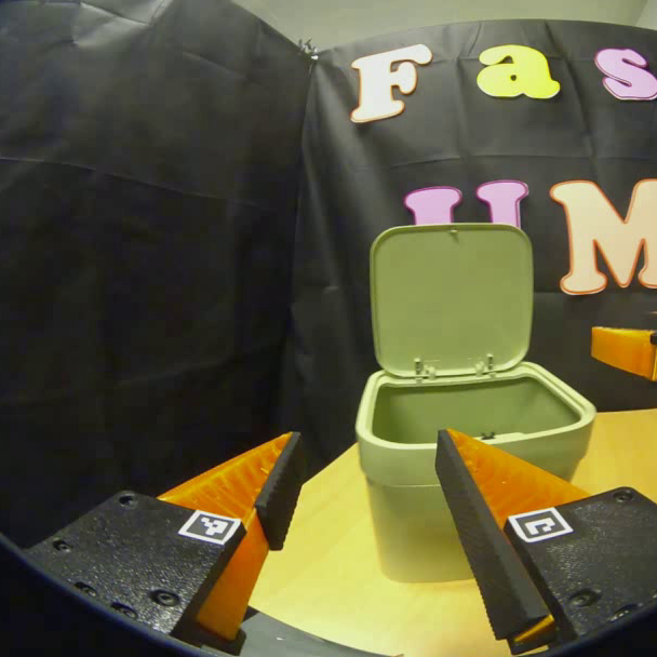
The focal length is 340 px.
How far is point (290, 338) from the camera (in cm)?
92.6
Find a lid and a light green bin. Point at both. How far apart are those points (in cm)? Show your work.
Lid: pixel (452, 269), depth ≈ 37.5 cm
Light green bin: pixel (456, 380), depth ≈ 38.8 cm
Difference in the image plane ≈ 15.2 cm
Depth difference = 38.8 − 37.5 = 1.3 cm
Straight-line distance = √(difference in the image plane² + depth difference²) = √(15.2² + 1.3²) = 15.3 cm
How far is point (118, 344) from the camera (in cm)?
41.8
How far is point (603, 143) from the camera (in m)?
0.635
